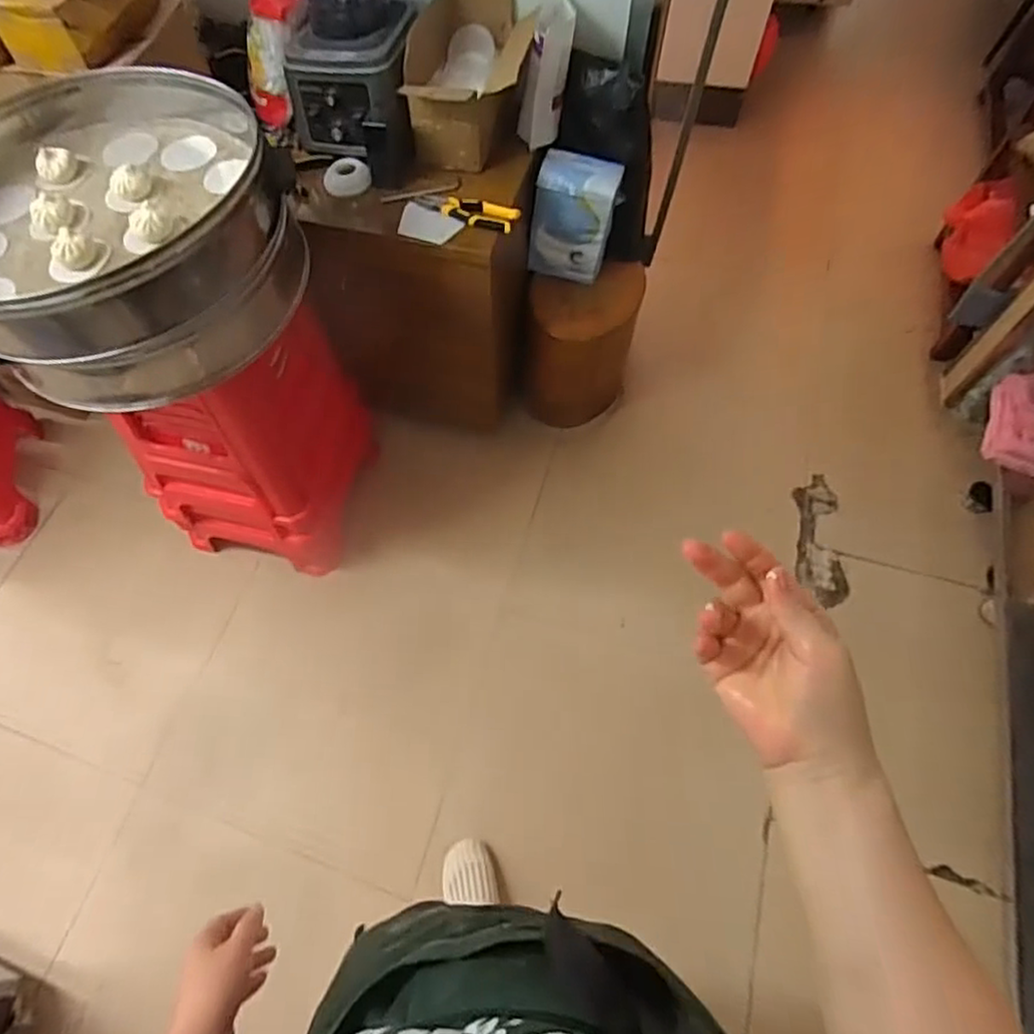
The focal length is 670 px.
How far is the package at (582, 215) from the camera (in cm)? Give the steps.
Opposite edges: (583, 154), (554, 278)
Physical size ≈ 26.5 cm
Size in the image = sqrt((583 - 554)^2 + (278 - 154)^2) = 127 px
Distance = focal length * physical size / size in the image = 670 * 26.5 / 127 = 139.8 cm
